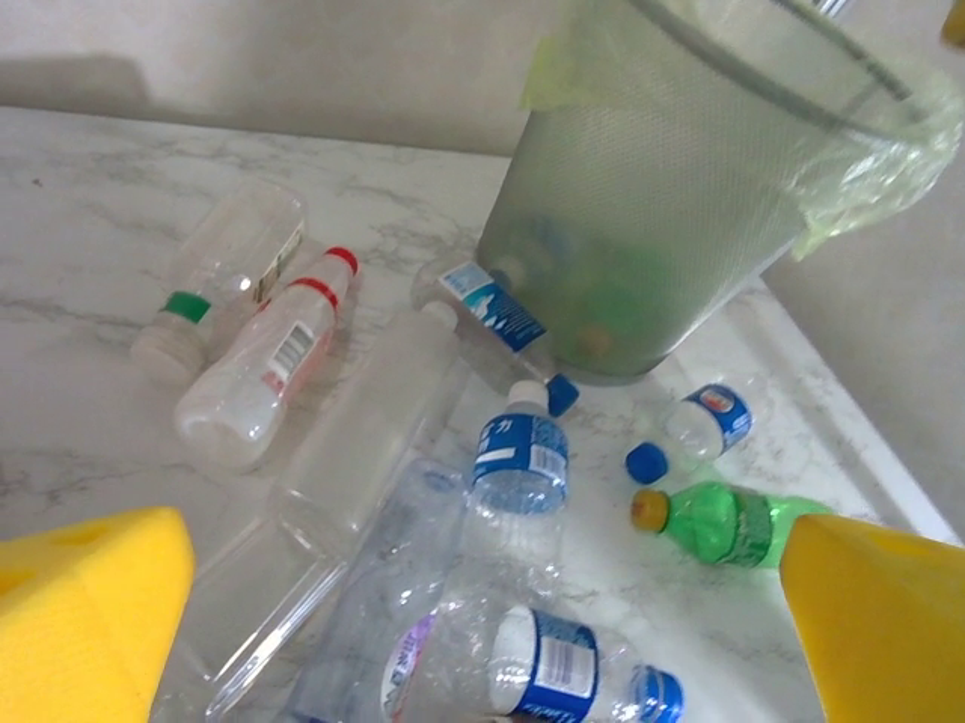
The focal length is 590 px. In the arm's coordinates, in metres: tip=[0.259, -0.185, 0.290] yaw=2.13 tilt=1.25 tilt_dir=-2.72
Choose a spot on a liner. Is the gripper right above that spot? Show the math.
Liner: pixel (867, 158)
Where the gripper would land: below the image
Gap right in the image ≈ 0.231 m
Gap up in the image ≈ 0.264 m
Image right, in the arm's axes = (cos(yaw), sin(yaw)) = (cos(2.13), sin(2.13)) = (-0.531, 0.848)
Image up, in the arm's axes = (-sin(yaw), cos(yaw)) = (-0.848, -0.531)
Move = gap right * image right + gap up * image up = 0.231 * (-0.531, 0.848) + 0.264 * (-0.848, -0.531) = (-0.347, 0.056) m
Goal = tip + move = (0.259, -0.185) + (-0.347, 0.056) = (-0.088, -0.129) m
Length of the move = sqrt((-0.347)^2 + 0.056^2) = 0.351 m
Lined up (within 0.02 m)? 0.351 >= 0.02, so no
